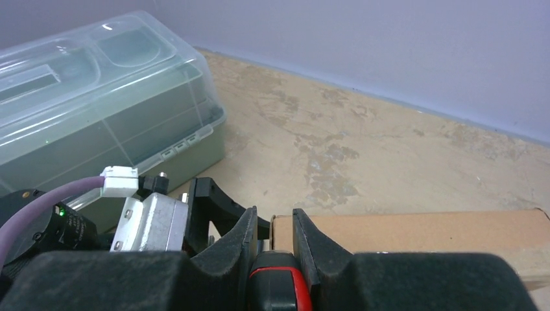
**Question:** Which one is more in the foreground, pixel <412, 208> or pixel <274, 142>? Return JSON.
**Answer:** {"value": "pixel <412, 208>"}

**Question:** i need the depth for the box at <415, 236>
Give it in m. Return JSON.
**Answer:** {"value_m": 0.25}

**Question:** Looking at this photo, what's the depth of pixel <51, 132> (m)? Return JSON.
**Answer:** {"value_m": 0.29}

